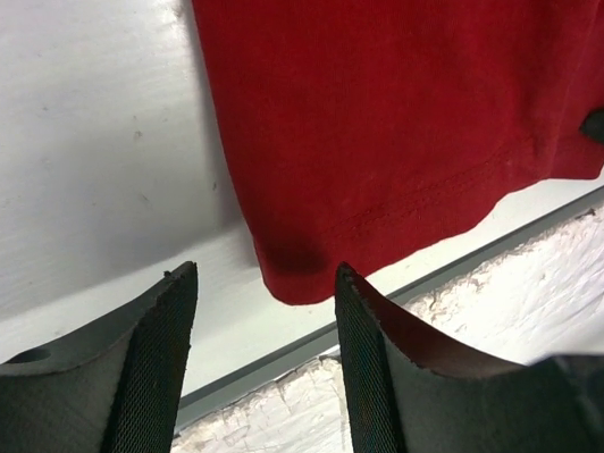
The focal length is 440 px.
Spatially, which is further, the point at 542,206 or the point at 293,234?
the point at 542,206

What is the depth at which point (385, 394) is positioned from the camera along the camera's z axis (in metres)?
0.085

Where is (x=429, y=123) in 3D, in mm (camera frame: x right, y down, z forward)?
(47, -38, 163)

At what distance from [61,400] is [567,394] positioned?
2.39 inches

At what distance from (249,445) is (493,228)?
0.602ft

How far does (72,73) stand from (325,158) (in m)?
0.079

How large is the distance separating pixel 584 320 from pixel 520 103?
0.340m

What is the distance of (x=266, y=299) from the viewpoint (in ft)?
0.643

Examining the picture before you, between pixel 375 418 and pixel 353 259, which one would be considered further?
pixel 353 259

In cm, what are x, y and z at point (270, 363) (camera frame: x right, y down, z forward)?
(-1.6, 7.0, 22.7)

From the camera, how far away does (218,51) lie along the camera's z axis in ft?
0.388

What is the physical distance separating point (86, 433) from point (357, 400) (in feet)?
0.227

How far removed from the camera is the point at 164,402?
0.111 m

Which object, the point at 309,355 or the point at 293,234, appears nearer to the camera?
the point at 293,234

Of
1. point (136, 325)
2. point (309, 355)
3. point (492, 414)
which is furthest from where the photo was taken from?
point (309, 355)

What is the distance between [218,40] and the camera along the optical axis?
116mm

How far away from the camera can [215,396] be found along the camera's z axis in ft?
0.712

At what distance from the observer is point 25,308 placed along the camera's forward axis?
141mm

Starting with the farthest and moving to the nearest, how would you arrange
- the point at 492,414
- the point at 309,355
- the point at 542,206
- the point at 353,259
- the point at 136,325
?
the point at 542,206 > the point at 309,355 > the point at 353,259 > the point at 136,325 > the point at 492,414

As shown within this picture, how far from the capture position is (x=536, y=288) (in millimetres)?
315

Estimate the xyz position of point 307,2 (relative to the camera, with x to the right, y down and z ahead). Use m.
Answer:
(0.001, -0.061, 0.119)

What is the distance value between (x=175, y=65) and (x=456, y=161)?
0.380ft

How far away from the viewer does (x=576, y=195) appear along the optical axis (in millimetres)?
282
